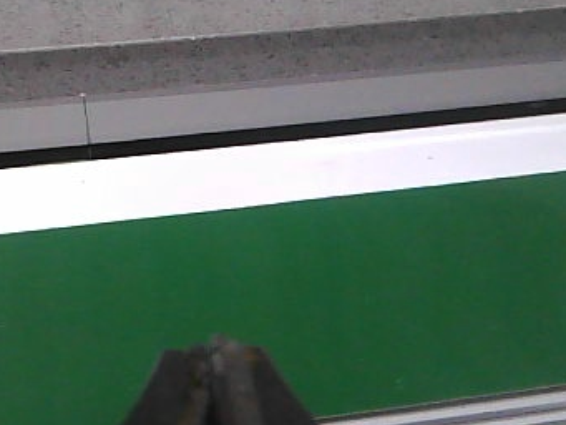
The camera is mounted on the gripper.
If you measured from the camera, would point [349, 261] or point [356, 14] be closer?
Point [349, 261]

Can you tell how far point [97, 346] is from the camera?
369mm

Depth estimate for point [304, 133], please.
648mm

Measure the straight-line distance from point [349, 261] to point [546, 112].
336mm

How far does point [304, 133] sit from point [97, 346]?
323mm

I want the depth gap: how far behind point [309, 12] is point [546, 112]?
91mm

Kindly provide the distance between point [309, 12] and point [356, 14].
33mm

